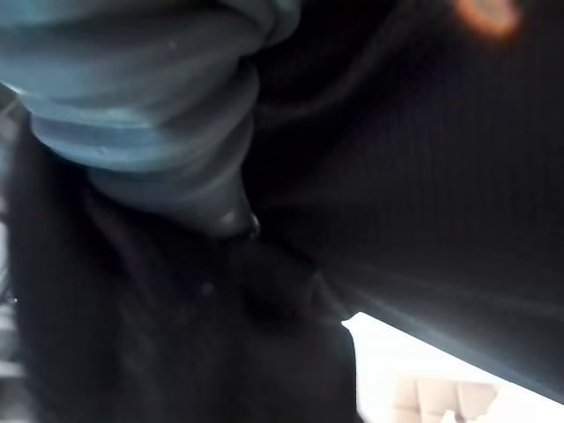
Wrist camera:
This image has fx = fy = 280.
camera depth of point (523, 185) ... 6.2 centimeters
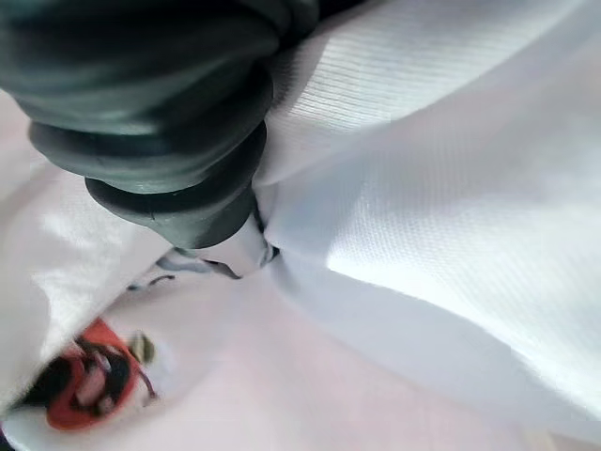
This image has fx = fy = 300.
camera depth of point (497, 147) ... 6.9 centimeters
